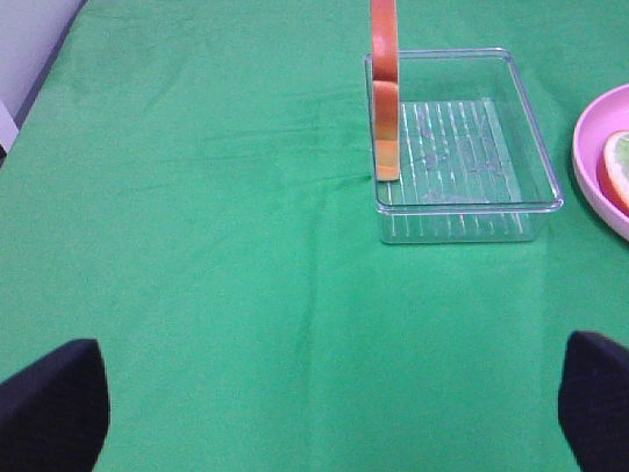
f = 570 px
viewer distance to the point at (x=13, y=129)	624 millimeters
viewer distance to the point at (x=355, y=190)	485 millimeters
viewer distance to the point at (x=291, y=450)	354 millimeters
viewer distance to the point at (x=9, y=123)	619 millimeters
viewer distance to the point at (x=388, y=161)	466 millimeters
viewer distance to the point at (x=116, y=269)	446 millimeters
